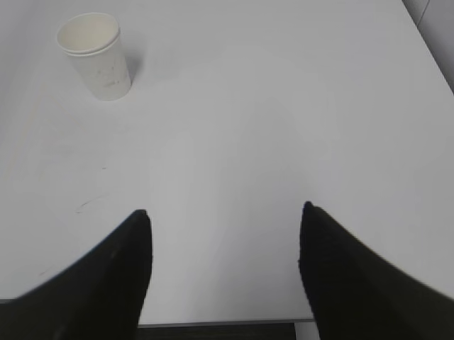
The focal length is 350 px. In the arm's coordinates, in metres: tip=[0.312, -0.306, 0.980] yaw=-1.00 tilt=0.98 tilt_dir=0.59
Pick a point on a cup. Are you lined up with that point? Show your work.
Cup: at (89, 38)
Spot straight below the gripper: (229, 317)
Gap right in the picture ≈ -0.173 m
Gap up in the picture ≈ 0.324 m
Picture right, in the arm's axes = (cos(yaw), sin(yaw)) = (cos(-1.00), sin(-1.00)) = (0.540, -0.841)
Picture up, in the arm's axes = (-sin(yaw), cos(yaw)) = (0.841, 0.540)
Move = gap right × picture right + gap up × picture up = -0.173 × (0.540, -0.841) + 0.324 × (0.841, 0.540) = (0.179, 0.320) m
Target = tip + move = (0.312, -0.306) + (0.179, 0.320) = (0.491, 0.014) m
Length of the move = √(0.179² + 0.320²) = 0.367 m
Lined up (within 0.02 m)? 0.367 ≥ 0.02, so no
